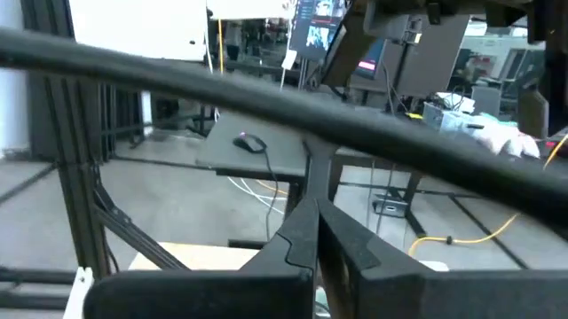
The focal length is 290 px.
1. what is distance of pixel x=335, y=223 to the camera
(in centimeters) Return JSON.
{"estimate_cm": 8.1}
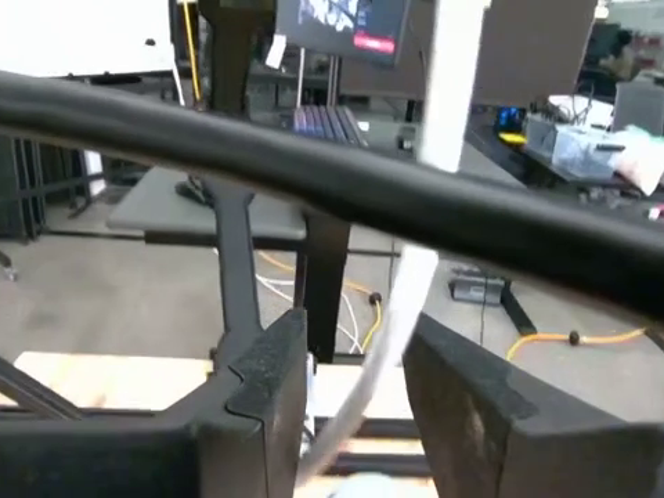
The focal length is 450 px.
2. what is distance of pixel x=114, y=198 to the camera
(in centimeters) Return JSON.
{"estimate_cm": 306.5}
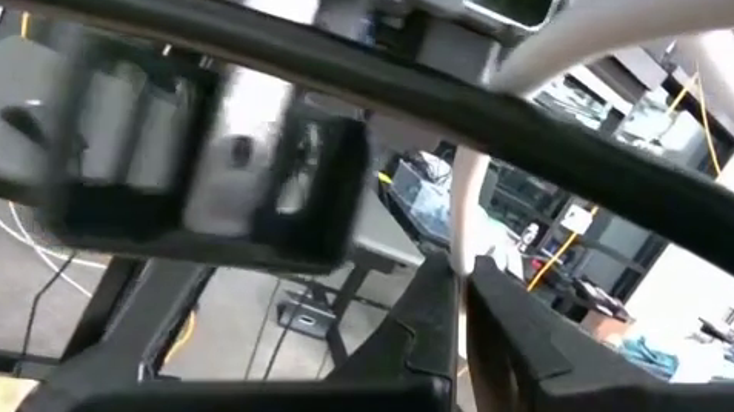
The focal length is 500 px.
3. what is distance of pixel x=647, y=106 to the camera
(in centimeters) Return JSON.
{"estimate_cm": 405.9}
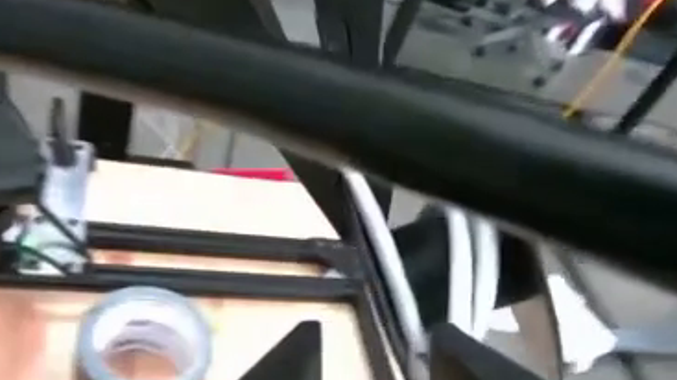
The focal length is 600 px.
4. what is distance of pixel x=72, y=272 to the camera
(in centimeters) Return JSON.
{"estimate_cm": 53.5}
